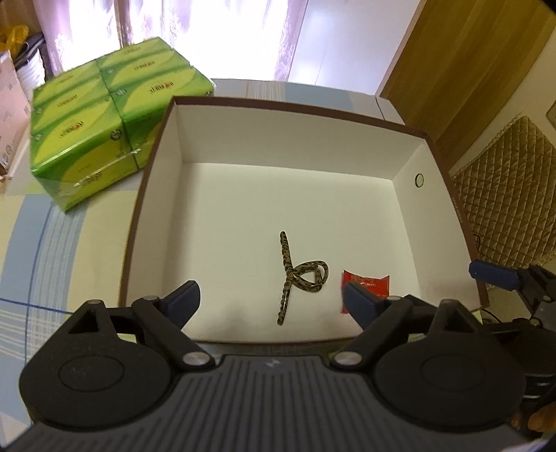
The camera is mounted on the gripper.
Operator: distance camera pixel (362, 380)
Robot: Approximately 2.0 inches.
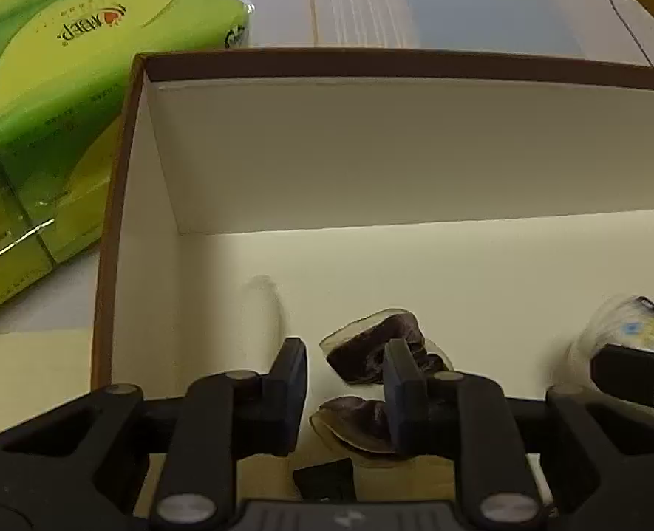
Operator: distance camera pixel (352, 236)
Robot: Approximately 11.1 inches.
